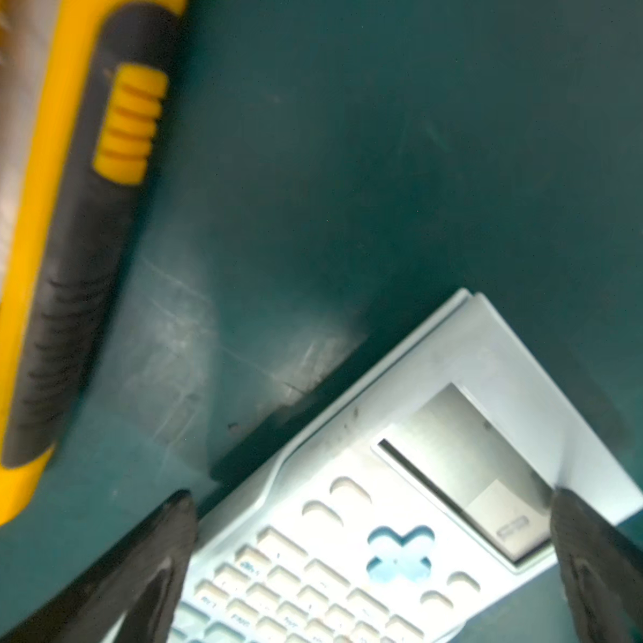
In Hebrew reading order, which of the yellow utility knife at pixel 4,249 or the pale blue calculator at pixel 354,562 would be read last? the yellow utility knife
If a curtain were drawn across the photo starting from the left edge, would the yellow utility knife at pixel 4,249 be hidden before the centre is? yes
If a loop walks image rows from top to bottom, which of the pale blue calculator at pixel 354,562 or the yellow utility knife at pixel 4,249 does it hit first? the yellow utility knife
